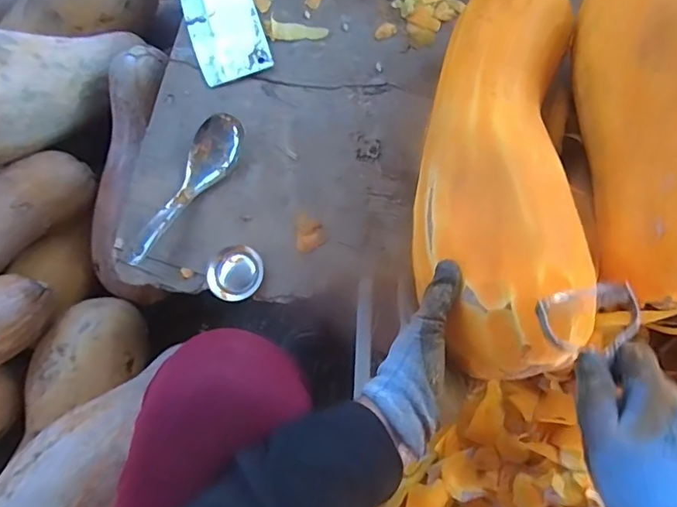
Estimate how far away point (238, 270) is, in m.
0.56
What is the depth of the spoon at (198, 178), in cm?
56.7
